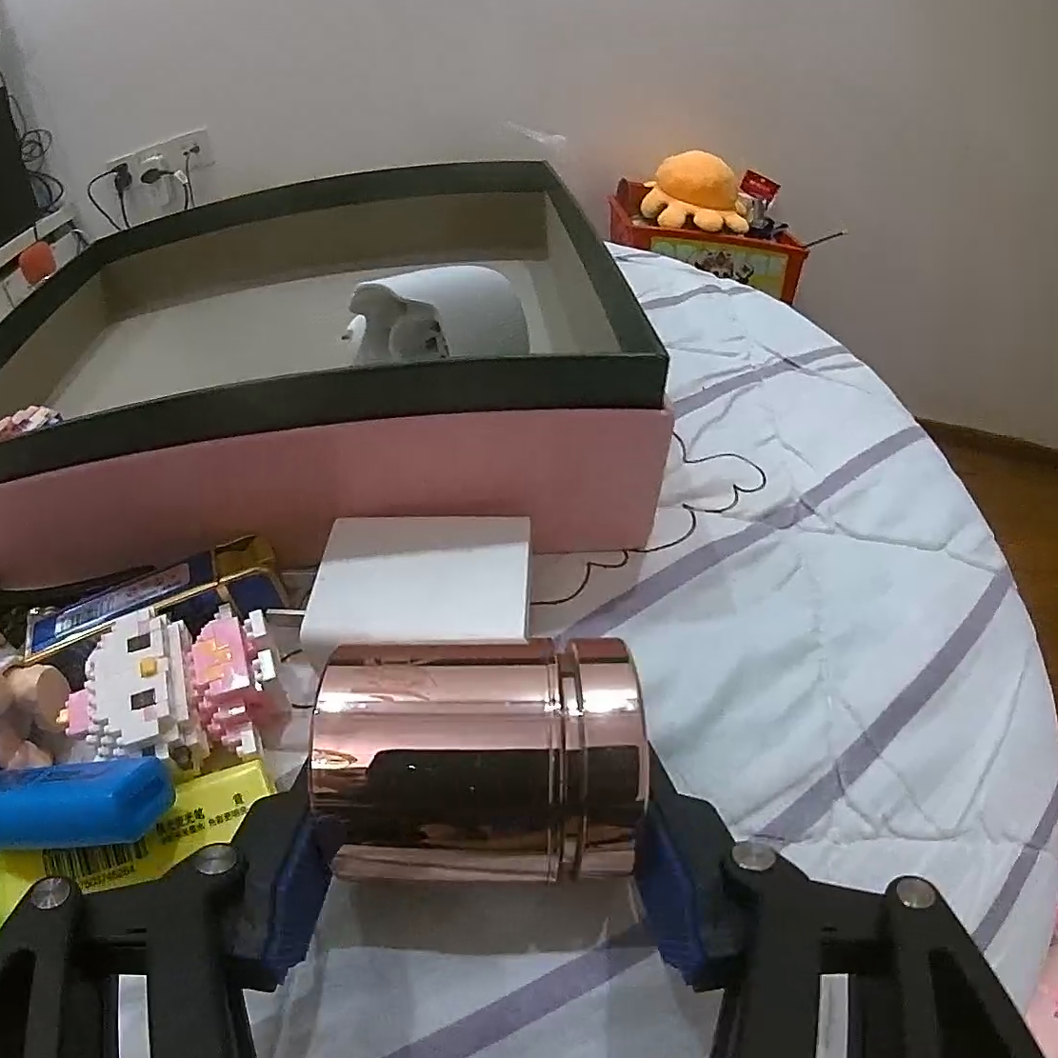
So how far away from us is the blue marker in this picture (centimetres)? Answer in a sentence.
Along the camera's viewing axis, the blue marker is 8.7 centimeters out.

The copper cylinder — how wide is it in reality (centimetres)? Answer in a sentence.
The span of the copper cylinder from edge to edge is 5.3 centimeters.

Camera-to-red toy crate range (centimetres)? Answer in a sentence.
Looking through the camera, the red toy crate is about 79.2 centimeters away.

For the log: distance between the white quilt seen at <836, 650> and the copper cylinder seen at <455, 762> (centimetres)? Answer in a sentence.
The Euclidean distance from the white quilt seen at <836, 650> to the copper cylinder seen at <455, 762> measures 10.8 centimeters.

